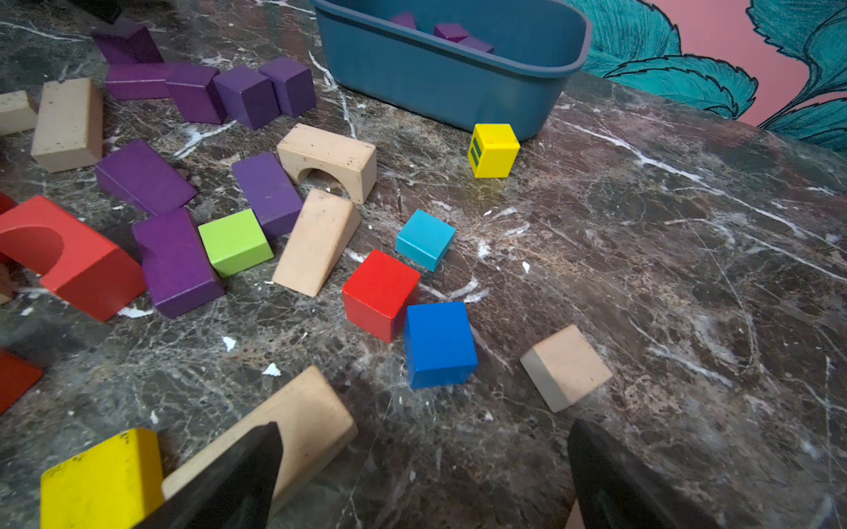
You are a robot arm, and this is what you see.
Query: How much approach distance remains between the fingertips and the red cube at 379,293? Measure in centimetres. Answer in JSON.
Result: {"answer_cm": 6.3}
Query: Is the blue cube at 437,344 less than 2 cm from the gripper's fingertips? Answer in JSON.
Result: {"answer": false}
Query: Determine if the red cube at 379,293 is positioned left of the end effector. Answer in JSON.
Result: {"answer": true}
